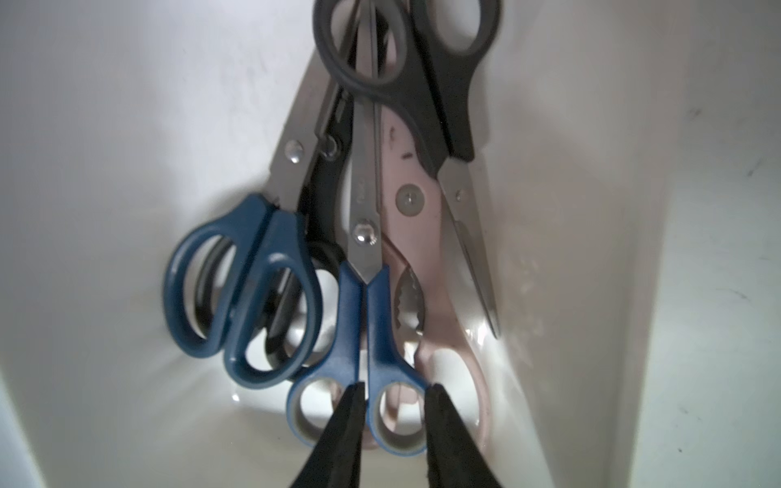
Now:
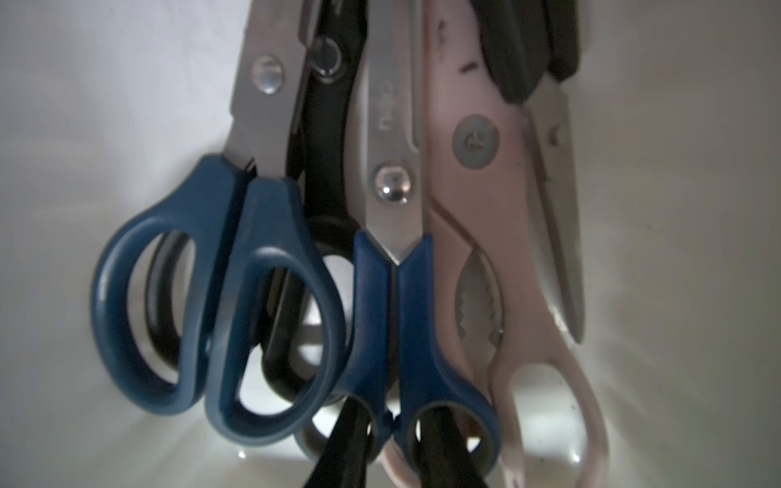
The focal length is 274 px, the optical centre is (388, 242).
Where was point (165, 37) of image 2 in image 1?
[223, 109]
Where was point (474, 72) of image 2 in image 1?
[410, 159]
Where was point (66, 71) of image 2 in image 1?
[153, 121]
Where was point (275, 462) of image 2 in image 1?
[259, 412]
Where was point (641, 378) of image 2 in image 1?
[522, 363]
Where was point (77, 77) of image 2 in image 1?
[160, 126]
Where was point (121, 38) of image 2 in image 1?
[193, 106]
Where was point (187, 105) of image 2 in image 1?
[231, 151]
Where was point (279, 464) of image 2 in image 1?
[265, 410]
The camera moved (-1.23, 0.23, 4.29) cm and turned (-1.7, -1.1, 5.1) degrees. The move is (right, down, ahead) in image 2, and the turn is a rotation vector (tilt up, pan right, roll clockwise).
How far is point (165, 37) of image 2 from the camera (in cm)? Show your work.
In image 1: (223, 109)
Lens distortion: small, but non-square pixels can throw off triangulation
Depth by eye ≈ 7.6 cm
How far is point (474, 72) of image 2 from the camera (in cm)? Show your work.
In image 1: (410, 159)
Lens distortion: small, but non-square pixels can throw off triangulation
Depth by eye ≈ 6.4 cm
